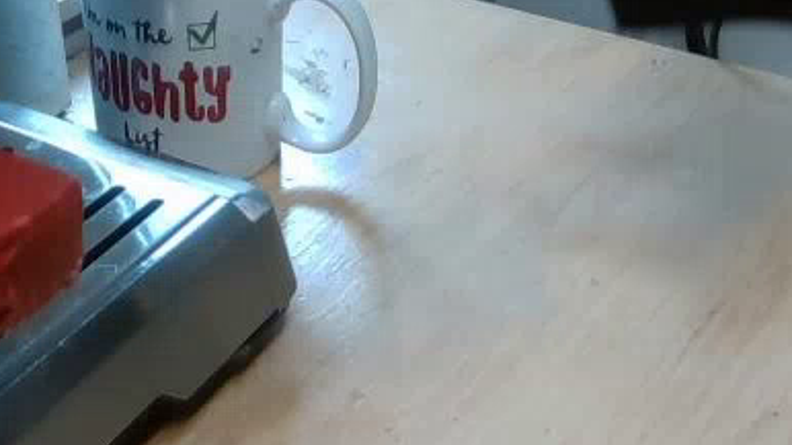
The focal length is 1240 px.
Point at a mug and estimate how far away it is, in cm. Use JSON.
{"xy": [193, 27], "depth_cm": 47.7}
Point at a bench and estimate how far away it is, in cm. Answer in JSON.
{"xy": [536, 394], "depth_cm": 42.6}
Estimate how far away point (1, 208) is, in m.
0.158
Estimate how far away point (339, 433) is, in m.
0.409
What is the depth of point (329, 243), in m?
0.497
